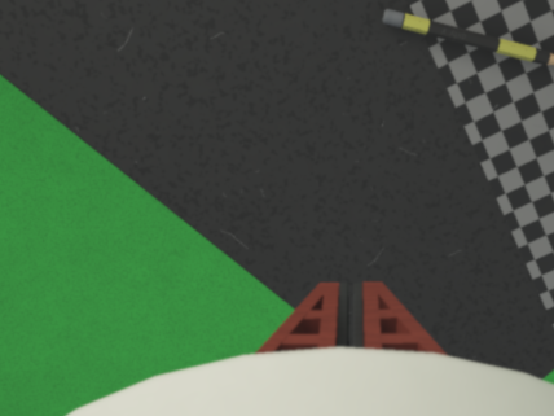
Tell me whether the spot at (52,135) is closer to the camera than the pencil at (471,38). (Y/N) N.
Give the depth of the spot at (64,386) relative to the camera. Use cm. I'd say 119.6 centimeters.
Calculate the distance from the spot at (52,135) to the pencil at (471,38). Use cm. That's roughly 82.9 centimeters.
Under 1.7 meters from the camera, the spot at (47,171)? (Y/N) Y.
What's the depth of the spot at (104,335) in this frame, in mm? It's roughly 1151 millimeters from the lens.
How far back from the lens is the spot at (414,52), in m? It's 0.339 meters away.
